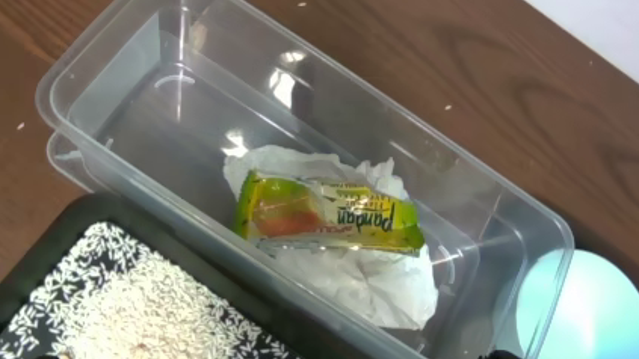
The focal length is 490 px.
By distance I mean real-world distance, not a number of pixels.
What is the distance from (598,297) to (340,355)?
221 millimetres

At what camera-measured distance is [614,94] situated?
540 mm

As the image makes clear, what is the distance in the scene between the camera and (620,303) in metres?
0.41

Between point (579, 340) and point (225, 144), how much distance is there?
334mm

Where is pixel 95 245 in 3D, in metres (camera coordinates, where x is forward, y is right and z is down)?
(0.331, -0.158, 0.046)

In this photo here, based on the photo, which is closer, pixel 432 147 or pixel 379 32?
pixel 432 147

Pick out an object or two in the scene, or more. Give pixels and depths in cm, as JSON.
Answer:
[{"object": "napkin", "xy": [388, 273], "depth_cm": 36.3}, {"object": "wrapper", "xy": [330, 216], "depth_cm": 35.1}]

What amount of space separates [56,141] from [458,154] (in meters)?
0.28

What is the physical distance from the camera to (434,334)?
1.263 ft

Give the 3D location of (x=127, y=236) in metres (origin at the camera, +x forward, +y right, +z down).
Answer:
(0.339, -0.138, 0.041)

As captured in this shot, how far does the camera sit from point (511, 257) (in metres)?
0.37

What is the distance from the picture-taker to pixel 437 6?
1.657 feet

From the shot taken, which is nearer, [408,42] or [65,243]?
[65,243]

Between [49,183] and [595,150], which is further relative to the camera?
[595,150]

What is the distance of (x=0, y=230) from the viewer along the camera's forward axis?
1.031 ft

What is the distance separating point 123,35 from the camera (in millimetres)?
300

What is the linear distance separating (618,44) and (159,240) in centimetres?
48.2

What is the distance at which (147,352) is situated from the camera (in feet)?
1.04
